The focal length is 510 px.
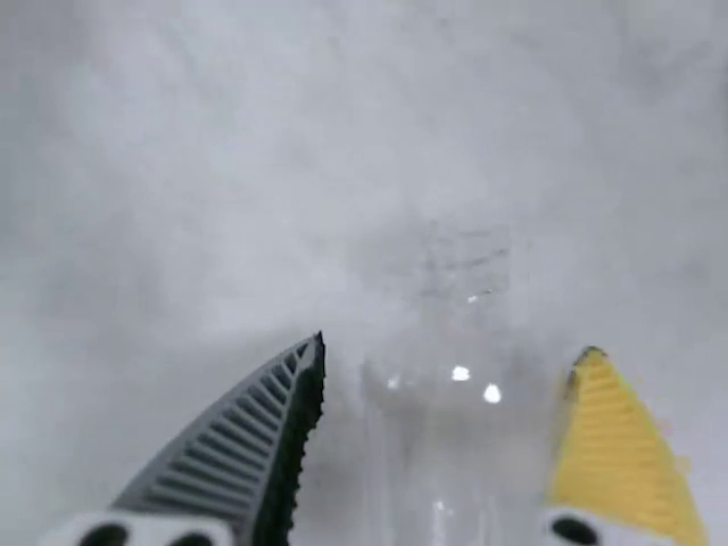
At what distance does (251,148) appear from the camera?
4.99 inches

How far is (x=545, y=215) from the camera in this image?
125mm

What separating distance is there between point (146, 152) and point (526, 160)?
0.307 feet

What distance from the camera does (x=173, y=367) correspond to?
146mm

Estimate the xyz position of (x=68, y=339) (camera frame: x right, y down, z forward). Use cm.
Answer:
(-8.5, 1.9, 14.7)

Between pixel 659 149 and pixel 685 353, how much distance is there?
5.3 centimetres

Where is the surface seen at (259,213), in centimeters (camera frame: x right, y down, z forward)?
(-2.7, -1.5, 13.1)

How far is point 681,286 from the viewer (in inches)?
5.03

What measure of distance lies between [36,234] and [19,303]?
0.02m

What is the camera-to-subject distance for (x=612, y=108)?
11.7 centimetres

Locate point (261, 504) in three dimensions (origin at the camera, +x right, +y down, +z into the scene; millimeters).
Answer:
(-17, 37, 82)

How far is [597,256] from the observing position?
0.416 ft

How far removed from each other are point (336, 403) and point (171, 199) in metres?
0.07

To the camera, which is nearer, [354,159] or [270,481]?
[270,481]

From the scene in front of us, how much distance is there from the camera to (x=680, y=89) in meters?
0.12

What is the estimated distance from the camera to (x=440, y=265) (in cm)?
13.0

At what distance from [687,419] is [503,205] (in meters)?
0.08

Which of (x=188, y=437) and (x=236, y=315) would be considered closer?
(x=188, y=437)

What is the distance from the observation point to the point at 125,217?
13.5 cm

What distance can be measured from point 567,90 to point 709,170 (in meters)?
0.04
